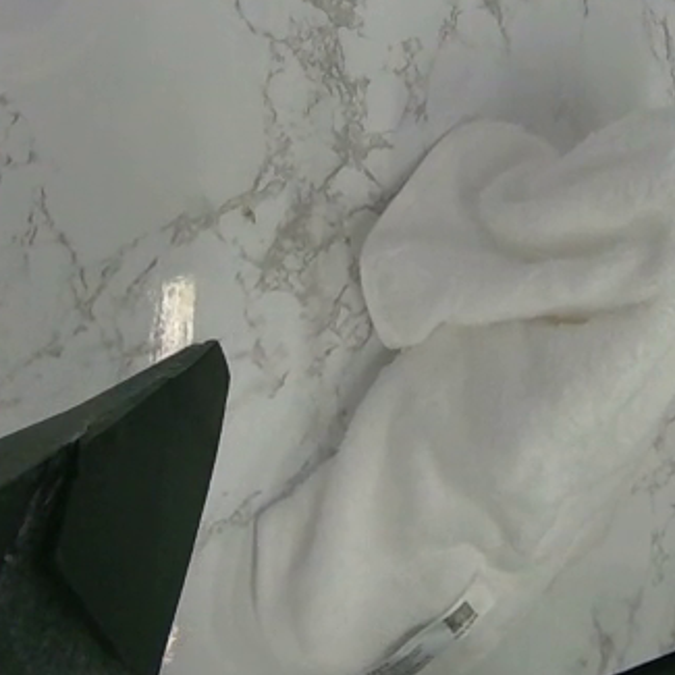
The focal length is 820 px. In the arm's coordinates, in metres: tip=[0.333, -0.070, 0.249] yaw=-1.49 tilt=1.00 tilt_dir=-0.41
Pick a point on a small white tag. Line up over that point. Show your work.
Small white tag: pixel (453, 626)
Spot straight below the gripper: (123, 275)
Offset right in the image: about 0.143 m
Offset up in the image: about -0.180 m
Image right, in the arm's axes = (cos(yaw), sin(yaw)) = (cos(-1.49), sin(-1.49)) = (0.081, -0.997)
Image up, in the arm's axes = (-sin(yaw), cos(yaw)) = (0.997, 0.081)
Move = offset right * image right + offset up * image up = 0.143 * (0.081, -0.997) + (-0.180) * (0.997, 0.081) = (-0.168, -0.157) m
Goal = tip + move = (0.333, -0.070) + (-0.168, -0.157) = (0.165, -0.227) m
Distance to move = sqrt((-0.168)^2 + (-0.157)^2) = 0.230 m
Lined up already (within 0.02 m)? 0.230 >= 0.02, so no
